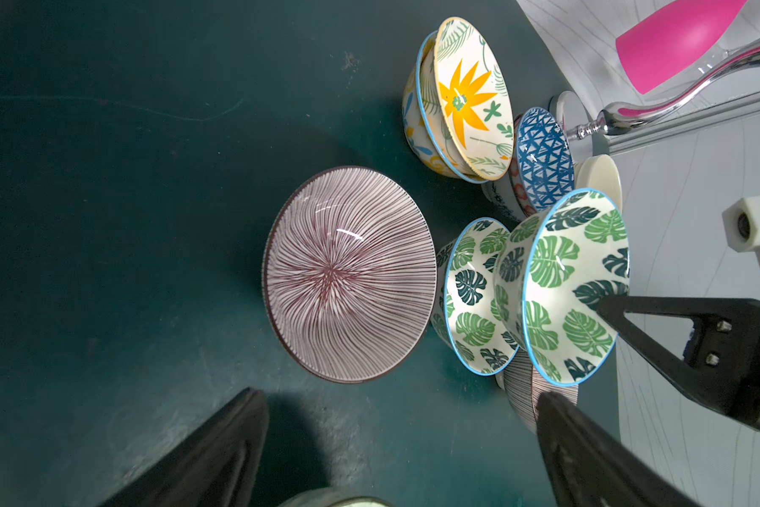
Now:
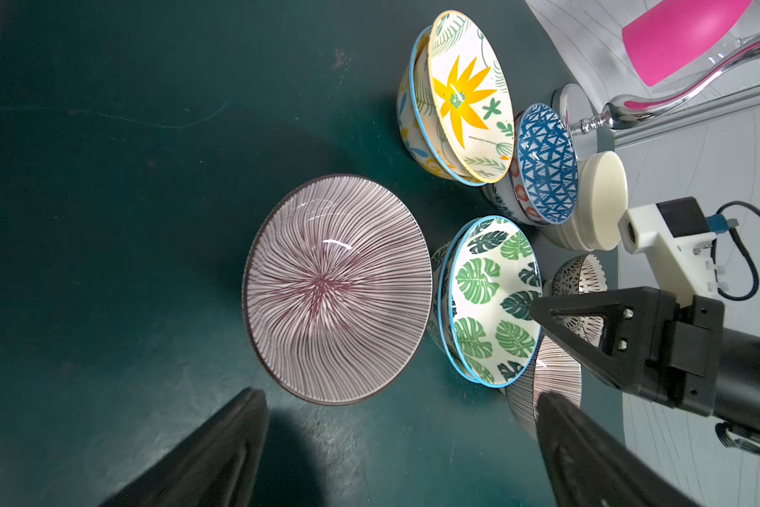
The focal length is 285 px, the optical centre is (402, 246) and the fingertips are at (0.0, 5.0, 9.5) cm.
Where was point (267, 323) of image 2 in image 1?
[281, 306]
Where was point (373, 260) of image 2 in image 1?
[380, 251]
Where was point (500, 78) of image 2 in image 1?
[500, 82]
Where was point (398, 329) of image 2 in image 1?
[403, 316]
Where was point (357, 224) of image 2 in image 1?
[366, 215]
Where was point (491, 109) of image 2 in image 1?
[492, 111]
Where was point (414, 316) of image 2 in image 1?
[418, 304]
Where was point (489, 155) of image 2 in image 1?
[490, 155]
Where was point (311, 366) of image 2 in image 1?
[321, 347]
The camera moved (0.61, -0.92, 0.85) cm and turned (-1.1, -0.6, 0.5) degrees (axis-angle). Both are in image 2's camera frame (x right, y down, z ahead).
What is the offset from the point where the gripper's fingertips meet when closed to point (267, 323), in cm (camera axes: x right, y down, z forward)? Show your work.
In image 1: (281, 306)
Lens distortion: small
Corrected for the turn = (281, 306) rotated by (1.1, 0.6, -0.5) degrees = (285, 301)
Disparity in y = 301 - 323 = -22 px
Pixels from centre = 301 - 246 = 55 px
Depth = (focal length * move down - pixels from centre * move ahead) / disparity = (285 * (-0.92) - 55 * 0.85) / (-22) = (-262.2 - 46.75) / (-22) = -308.95 / (-22) = 14.0 cm
Right of the camera: about -6.6 cm
Down from the camera: about 3.6 cm
From the fingertips = (right, down, depth) - fingertips = (-6.6, 3.6, 14.0) - (0.0, 5.0, 9.5) = (-6.6, -1.4, 4.5) cm
Would closing now pinch that exact spot? no
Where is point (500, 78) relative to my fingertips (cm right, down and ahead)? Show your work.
In image 1: (500, 82)
Lens distortion: small
Corrected for the turn = (500, 82) rotated by (1.1, 0.6, -0.5) degrees = (503, 73)
Disparity in y = 73 - 78 = -5 px, too small to triangulate
Estimated depth: about 25.6 cm
Right of the camera: about 8.9 cm
Down from the camera: about -14.1 cm
From the fingertips = (right, down, depth) - fingertips = (8.9, -14.1, 25.6) - (0.0, 5.0, 9.5) = (8.9, -19.1, 16.1) cm
Would closing now pinch that exact spot? no
